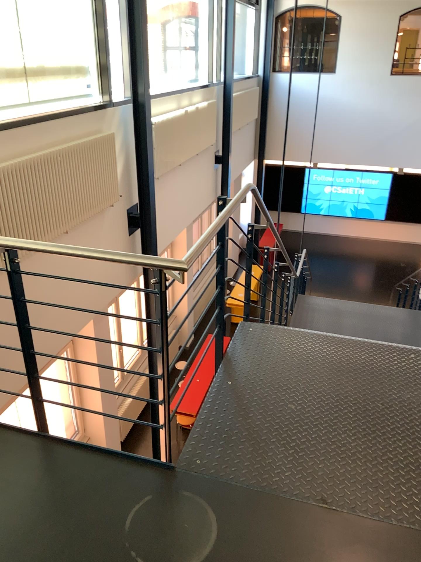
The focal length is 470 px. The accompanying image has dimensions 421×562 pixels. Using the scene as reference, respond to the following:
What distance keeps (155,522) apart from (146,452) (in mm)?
338

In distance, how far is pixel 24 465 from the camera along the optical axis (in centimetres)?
203

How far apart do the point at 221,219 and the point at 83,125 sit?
9.43ft

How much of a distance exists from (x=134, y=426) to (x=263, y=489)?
24.6 inches

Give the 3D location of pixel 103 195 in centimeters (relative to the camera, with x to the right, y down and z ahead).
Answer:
(-110, -82, 481)

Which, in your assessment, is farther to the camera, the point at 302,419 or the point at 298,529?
the point at 302,419

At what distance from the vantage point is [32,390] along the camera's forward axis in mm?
2213

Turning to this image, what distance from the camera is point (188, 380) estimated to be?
2.31 m

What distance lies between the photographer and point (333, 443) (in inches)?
85.0

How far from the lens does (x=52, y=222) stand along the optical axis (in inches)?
158

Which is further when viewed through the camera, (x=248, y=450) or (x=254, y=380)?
(x=254, y=380)

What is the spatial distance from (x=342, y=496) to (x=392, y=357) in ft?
3.69

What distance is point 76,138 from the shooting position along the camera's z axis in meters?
4.36

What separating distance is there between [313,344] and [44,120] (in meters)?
2.91

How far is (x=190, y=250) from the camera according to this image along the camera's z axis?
1.83 meters

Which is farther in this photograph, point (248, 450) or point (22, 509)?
point (248, 450)

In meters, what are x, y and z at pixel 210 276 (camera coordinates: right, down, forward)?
(0.00, 0.01, 2.55)

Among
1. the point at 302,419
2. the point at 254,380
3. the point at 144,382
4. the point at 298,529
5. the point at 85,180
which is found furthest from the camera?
the point at 85,180

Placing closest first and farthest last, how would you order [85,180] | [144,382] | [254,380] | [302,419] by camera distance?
[144,382] < [302,419] < [254,380] < [85,180]

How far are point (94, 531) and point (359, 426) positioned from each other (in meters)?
1.29

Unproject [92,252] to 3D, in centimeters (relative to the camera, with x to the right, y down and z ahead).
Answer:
(-42, -8, 165)

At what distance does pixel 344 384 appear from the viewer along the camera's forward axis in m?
2.56

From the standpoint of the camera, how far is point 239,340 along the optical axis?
116 inches
